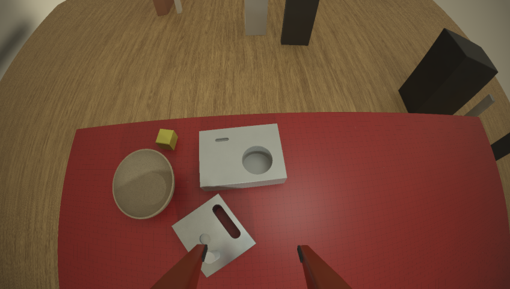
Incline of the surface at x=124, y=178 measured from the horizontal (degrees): 57
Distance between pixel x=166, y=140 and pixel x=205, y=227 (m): 0.140
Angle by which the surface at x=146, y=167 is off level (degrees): 43
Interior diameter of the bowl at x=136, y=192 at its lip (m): 0.094
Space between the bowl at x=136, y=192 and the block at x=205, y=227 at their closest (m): 0.022
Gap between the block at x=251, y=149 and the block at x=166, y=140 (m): 0.043
